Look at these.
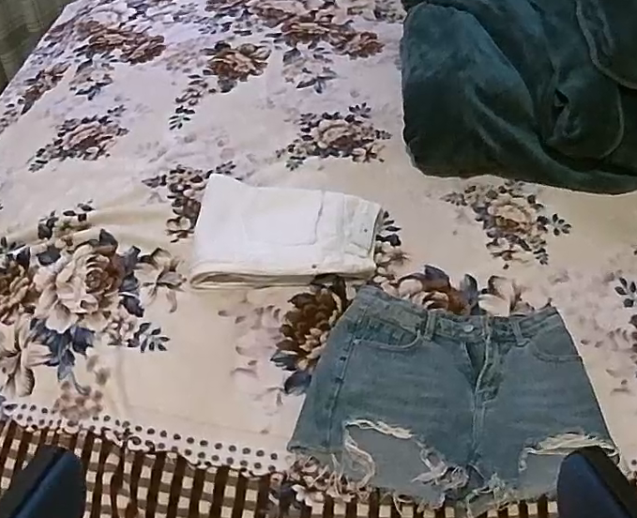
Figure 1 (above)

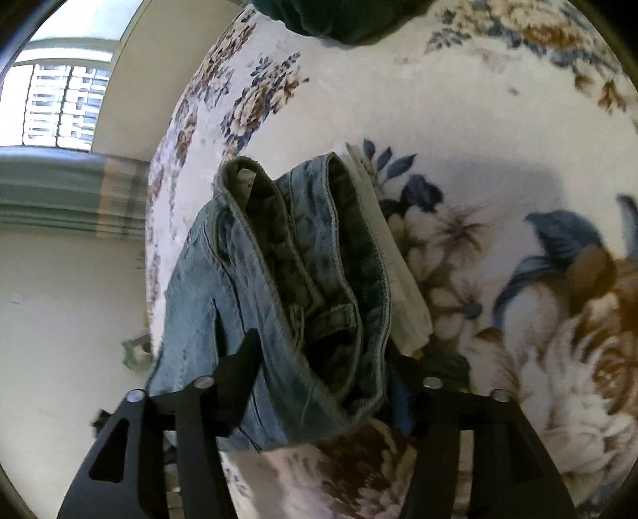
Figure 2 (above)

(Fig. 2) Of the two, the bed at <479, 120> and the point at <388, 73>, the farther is the point at <388, 73>.
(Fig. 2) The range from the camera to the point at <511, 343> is 118 millimetres.
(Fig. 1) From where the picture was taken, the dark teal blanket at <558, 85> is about 831 millimetres away.
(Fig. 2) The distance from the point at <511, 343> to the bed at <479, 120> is 163 millimetres.
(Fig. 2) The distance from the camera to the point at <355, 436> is 185 millimetres.
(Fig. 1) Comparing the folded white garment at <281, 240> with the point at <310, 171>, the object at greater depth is the point at <310, 171>.
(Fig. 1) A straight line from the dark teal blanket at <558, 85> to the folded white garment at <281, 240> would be 495 millimetres long.
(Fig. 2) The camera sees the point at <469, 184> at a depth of 143 millimetres.
